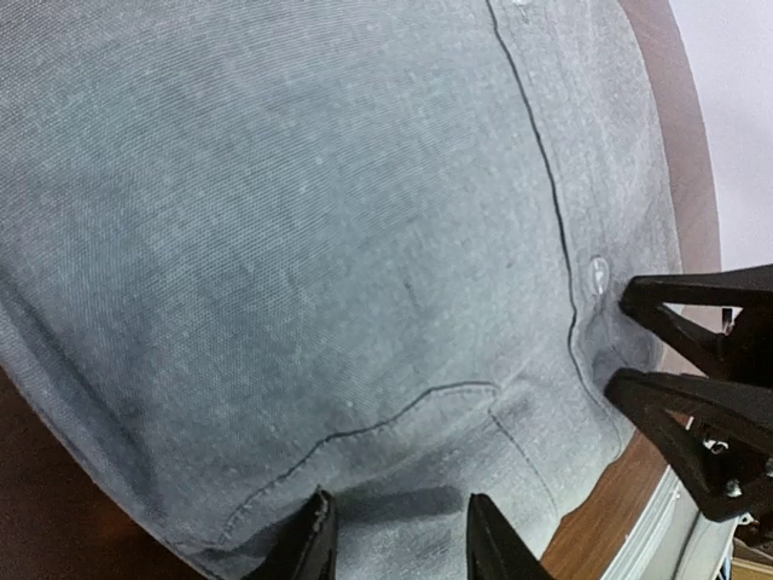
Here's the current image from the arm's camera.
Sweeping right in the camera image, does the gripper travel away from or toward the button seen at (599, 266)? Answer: Toward.
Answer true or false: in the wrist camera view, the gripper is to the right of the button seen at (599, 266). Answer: False.
